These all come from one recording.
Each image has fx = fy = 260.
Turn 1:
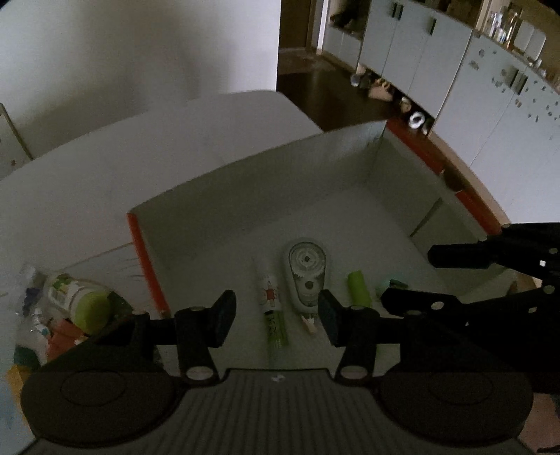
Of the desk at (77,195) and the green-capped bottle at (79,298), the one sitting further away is the desk.
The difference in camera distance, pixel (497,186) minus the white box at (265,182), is 1016 millimeters.
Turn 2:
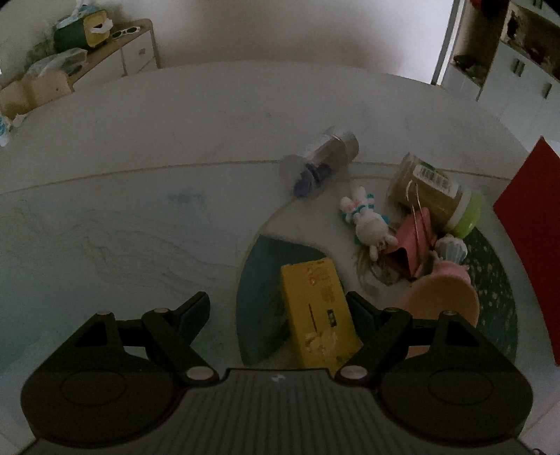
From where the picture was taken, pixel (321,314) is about 133 millimeters away.
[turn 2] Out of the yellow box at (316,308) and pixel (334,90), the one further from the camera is pixel (334,90).
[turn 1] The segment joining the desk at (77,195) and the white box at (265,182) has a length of 315 millimeters.
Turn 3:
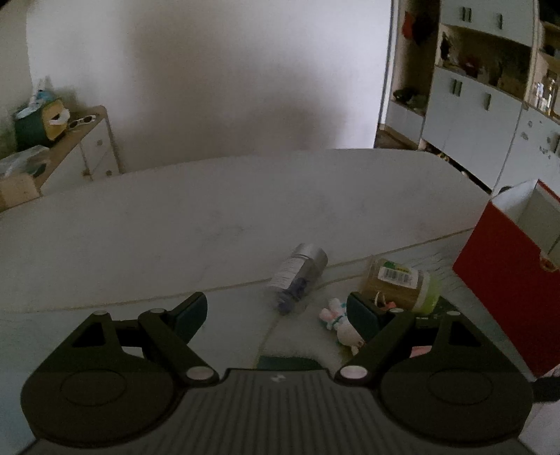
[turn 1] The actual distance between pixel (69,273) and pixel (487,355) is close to 389 millimeters.
